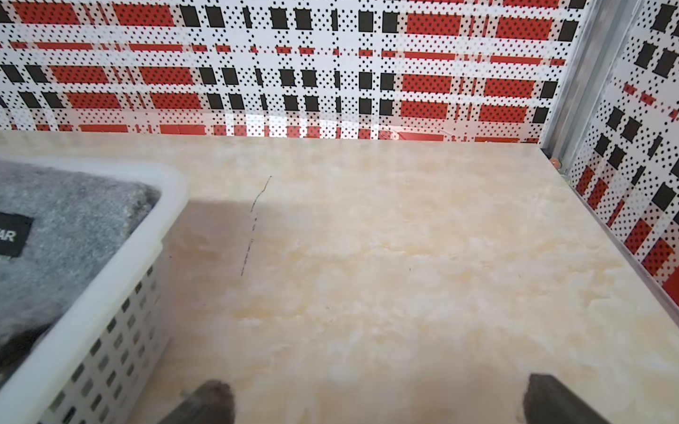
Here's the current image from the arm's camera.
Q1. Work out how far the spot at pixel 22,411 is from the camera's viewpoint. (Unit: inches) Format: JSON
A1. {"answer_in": 4.1}

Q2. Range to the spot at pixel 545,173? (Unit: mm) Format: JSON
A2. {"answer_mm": 395}

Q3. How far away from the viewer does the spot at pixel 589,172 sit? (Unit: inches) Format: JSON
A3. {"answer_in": 16.0}

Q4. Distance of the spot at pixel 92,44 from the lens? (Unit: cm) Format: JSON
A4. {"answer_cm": 45.5}

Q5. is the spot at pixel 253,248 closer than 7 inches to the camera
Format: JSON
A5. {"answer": false}

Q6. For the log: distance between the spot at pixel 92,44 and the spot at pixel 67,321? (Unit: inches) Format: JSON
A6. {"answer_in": 18.2}

